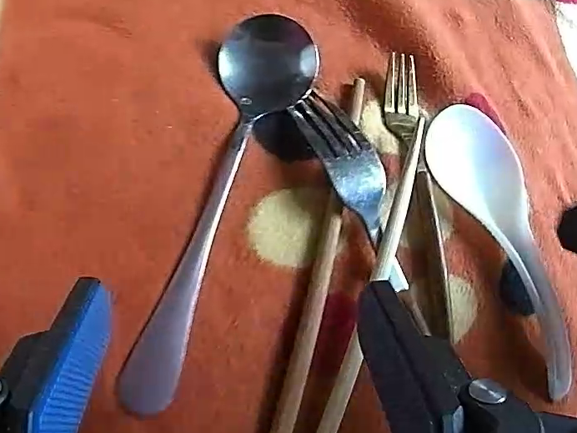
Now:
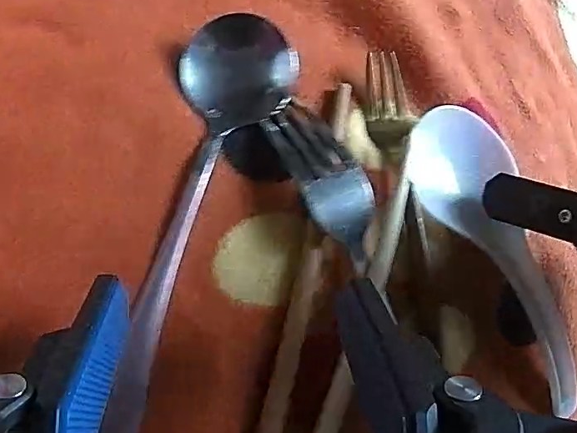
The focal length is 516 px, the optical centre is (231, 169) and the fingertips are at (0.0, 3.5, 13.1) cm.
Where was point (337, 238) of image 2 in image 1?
[354, 209]
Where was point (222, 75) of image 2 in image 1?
[253, 67]
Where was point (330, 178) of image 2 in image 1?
[348, 157]
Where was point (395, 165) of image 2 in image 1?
[407, 148]
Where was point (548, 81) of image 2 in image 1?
[546, 82]
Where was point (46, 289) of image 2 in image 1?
[97, 250]
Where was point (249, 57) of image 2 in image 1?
[277, 53]
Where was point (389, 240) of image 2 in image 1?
[401, 212]
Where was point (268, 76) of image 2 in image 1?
[294, 69]
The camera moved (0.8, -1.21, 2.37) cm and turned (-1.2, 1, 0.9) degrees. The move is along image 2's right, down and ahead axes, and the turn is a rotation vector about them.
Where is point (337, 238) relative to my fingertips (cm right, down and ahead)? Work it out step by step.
In image 1: (354, 209)
Lens distortion: small
Corrected for the turn = (354, 209) rotated by (1.2, -1, -0.9) degrees = (345, 196)
Shift in y = 196 - 238 = -42 px
Pixels from centre = 196 - 169 = 27 px
Depth = (focal length × move down - pixels from centre × move ahead) / shift = (516 × (-1.21) - 27 × 2.37) / (-42) = (-624.36 - 63.99) / (-42) = -688.35 / (-42) = 16.4 cm
Right of the camera = (x - centre x) × depth / focal length = (337 - 231) × 16.4 / 516 = 3.4 cm
Down from the camera = (y - centre y) × depth / focal length = (238 - 169) × 16.4 / 516 = 2.2 cm
From the fingertips = (right, down, depth) - fingertips = (3.4, 2.2, 16.4) - (0.0, 3.5, 13.1) = (3.4, -1.3, 3.3) cm
Between the fingers? no
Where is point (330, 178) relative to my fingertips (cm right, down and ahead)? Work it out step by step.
In image 1: (348, 157)
Lens distortion: small
Corrected for the turn = (348, 157) rotated by (1.2, -1, -0.9) degrees = (338, 144)
Shift in y = 144 - 178 = -34 px
Pixels from centre = 144 - 169 = -25 px
Depth = (focal length × move down - pixels from centre × move ahead) / shift = (516 × (-1.21) - (-25) × 2.37) / (-34) = (-624.36 - (-59.25)) / (-34) = -565.11 / (-34) = 16.6 cm
Right of the camera = (x - centre x) × depth / focal length = (330 - 231) × 16.6 / 516 = 3.2 cm
Down from the camera = (y - centre y) × depth / focal length = (178 - 169) × 16.6 / 516 = 0.3 cm
From the fingertips = (right, down, depth) - fingertips = (3.2, 0.3, 16.6) - (0.0, 3.5, 13.1) = (3.2, -3.2, 3.5) cm
Between the fingers? no
